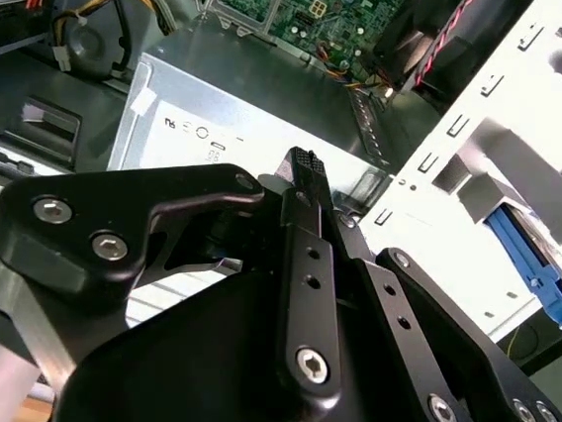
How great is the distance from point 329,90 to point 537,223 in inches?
9.07

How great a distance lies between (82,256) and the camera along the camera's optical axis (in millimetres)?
67

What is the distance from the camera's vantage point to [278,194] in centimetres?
12.7

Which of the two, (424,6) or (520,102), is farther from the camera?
(520,102)

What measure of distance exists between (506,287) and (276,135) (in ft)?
1.33

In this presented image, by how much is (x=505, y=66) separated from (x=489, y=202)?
0.744ft

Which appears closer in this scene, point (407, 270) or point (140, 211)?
point (140, 211)

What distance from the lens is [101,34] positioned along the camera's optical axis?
320mm

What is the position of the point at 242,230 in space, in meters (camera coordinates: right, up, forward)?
(-0.011, -0.005, 0.112)

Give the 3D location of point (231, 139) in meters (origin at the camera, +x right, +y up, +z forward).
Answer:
(-0.026, 0.038, 0.206)

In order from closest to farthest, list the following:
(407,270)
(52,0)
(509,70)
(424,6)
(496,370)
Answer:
(496,370) → (407,270) → (509,70) → (424,6) → (52,0)

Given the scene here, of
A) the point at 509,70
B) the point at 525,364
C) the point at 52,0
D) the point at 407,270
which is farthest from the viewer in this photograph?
the point at 525,364

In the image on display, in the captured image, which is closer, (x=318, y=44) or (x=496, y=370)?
(x=496, y=370)

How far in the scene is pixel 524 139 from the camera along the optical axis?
0.36 m

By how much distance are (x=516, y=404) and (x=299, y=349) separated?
0.05m

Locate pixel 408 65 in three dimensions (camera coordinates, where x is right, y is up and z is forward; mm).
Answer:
(72, 82, 217)

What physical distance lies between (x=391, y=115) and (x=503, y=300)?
0.34 meters

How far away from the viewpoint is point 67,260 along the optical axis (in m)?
0.07

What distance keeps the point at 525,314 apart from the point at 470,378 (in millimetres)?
490

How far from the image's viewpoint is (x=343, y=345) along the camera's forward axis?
0.08 metres

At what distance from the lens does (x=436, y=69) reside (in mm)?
184

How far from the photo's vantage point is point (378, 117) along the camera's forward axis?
0.951ft

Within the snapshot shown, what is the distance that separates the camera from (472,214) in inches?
14.80
